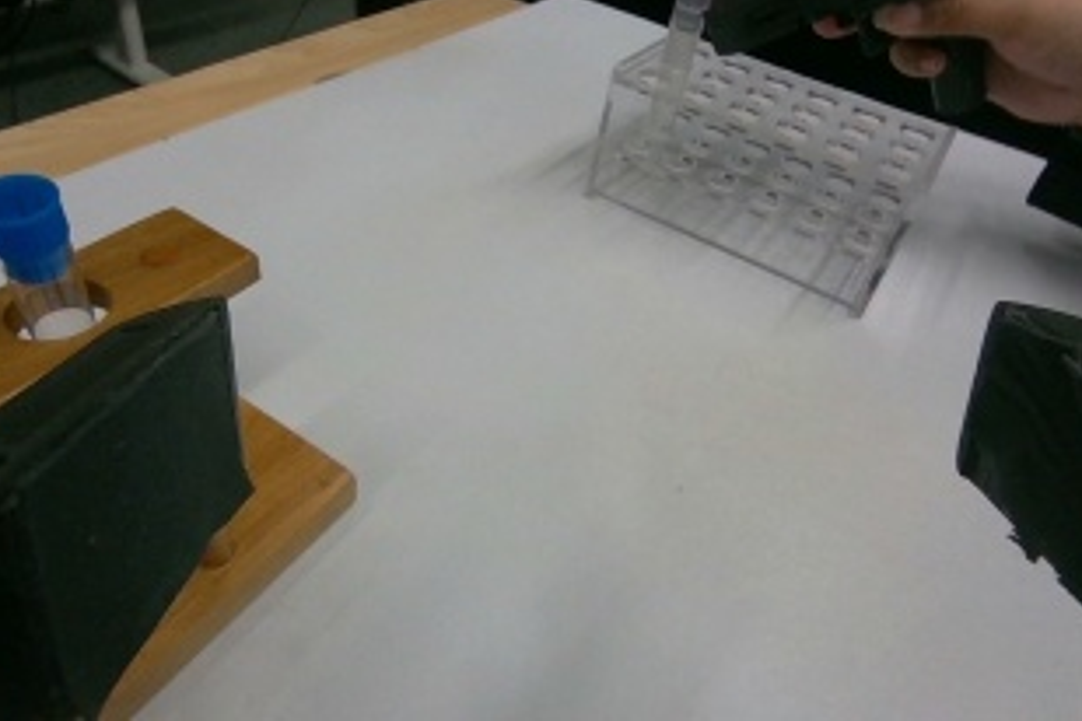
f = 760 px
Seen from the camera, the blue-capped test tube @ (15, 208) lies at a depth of 15.3 centimetres.
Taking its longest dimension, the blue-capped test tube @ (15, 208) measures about 3.9 centimetres.
